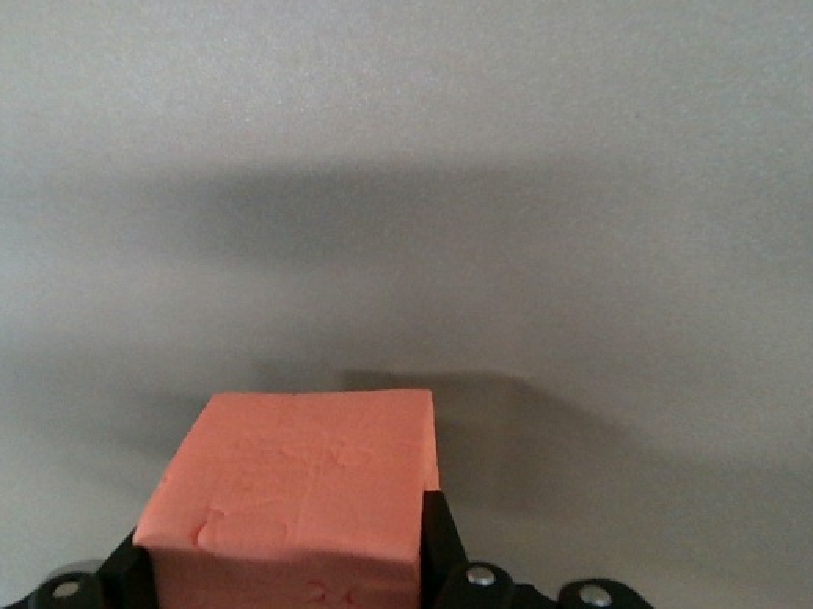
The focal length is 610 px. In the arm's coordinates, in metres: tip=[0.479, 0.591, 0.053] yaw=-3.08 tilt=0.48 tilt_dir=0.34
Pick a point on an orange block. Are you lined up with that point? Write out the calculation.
Orange block: at (298, 521)
Going straight down, the gripper lands at: (301, 518)
Gap right in the picture ~ 0.014 m
Gap up in the picture ~ 0.019 m
Picture right, in the arm's axes = (cos(yaw), sin(yaw)) = (cos(-3.08), sin(-3.08)) = (-0.998, -0.062)
Picture up, in the arm's axes = (-sin(yaw), cos(yaw)) = (0.062, -0.998)
Move = gap right * picture right + gap up * picture up = 0.014 * (-0.998, -0.062) + 0.019 * (0.062, -0.998) = (-0.013, -0.020) m
Goal = tip + move = (0.479, 0.591) + (-0.013, -0.020) = (0.466, 0.571) m
Distance to move = sqrt((-0.013)**2 + (-0.020)**2) = 0.024 m
Lined up (within 0.02 m)? 0.024 >= 0.02, so no
